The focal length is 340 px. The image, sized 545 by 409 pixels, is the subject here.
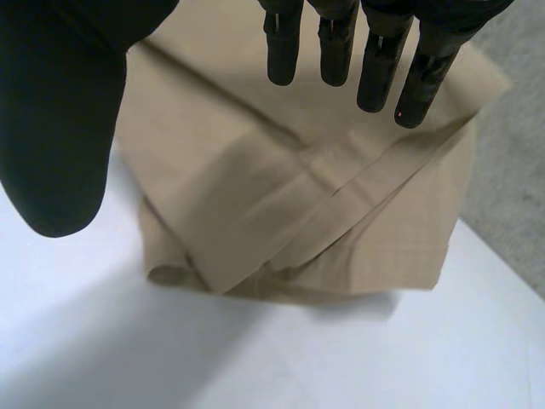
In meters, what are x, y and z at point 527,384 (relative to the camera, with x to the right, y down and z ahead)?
(0.305, 0.217, 0.394)

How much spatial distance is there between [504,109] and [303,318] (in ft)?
1.757

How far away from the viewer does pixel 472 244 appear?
1.957 feet

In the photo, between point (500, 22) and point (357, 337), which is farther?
point (500, 22)

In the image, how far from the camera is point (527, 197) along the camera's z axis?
58.2 cm

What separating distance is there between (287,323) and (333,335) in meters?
0.046

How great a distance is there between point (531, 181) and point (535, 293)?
211 mm

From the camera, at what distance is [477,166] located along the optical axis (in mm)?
613

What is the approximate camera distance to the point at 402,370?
0.297 metres

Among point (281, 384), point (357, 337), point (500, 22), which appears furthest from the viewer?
point (500, 22)

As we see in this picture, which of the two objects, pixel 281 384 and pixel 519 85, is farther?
pixel 519 85

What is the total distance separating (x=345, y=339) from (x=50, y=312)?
21.8 cm

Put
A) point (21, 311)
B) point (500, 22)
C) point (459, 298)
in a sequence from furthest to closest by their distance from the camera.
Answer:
point (500, 22) → point (459, 298) → point (21, 311)

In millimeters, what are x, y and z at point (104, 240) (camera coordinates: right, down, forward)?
(-113, 27, 229)

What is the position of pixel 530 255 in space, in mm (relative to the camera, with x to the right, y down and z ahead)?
(474, 97, 604)

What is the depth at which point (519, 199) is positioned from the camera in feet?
1.935

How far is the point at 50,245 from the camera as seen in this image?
0.684 ft

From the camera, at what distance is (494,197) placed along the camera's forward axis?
2.005 feet

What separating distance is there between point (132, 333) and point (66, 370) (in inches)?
1.46

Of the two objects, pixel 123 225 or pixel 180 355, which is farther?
pixel 123 225

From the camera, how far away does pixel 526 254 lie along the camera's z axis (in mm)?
607

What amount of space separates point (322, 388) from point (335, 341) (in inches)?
1.69

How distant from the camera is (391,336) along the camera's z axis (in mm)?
319
